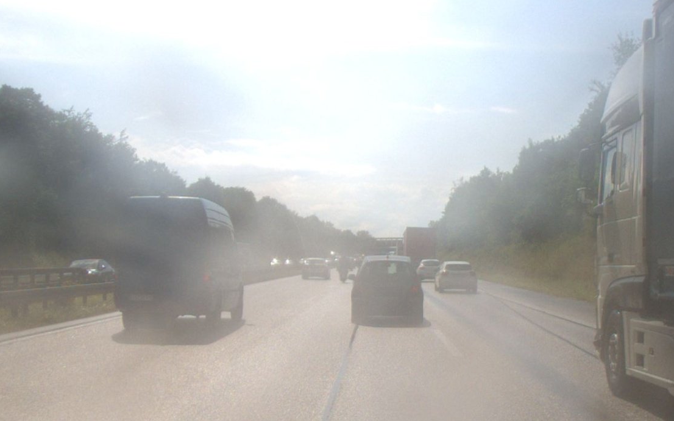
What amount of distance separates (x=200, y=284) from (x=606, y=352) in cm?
941

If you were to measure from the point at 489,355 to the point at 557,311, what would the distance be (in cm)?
1358

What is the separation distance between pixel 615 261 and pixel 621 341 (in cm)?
102

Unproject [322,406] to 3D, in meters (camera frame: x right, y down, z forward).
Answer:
(-0.15, 1.90, 9.97)

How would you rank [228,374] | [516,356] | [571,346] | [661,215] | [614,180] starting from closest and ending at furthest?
[661,215], [614,180], [228,374], [516,356], [571,346]

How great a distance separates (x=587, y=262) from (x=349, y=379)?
152 ft

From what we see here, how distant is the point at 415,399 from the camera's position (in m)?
10.4

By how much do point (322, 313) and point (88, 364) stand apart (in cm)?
1280

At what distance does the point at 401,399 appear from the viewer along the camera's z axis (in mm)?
10434

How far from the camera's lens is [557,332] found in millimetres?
19923

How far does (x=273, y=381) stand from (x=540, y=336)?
870 cm

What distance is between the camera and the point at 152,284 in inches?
744

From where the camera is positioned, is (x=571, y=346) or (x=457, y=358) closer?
(x=457, y=358)

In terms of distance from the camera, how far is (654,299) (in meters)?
9.65

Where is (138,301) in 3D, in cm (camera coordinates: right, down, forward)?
(-377, 166, 1896)

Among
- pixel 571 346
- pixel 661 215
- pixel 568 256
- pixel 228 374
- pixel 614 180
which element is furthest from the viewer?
pixel 568 256

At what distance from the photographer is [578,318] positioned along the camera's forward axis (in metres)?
25.1

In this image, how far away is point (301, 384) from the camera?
38.8 feet

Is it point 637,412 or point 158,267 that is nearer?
point 637,412

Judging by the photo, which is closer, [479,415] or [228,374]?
[479,415]

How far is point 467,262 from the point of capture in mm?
45156

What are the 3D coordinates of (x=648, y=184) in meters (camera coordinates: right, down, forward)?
(3.25, -0.27, 10.14)

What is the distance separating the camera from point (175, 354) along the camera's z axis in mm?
15234
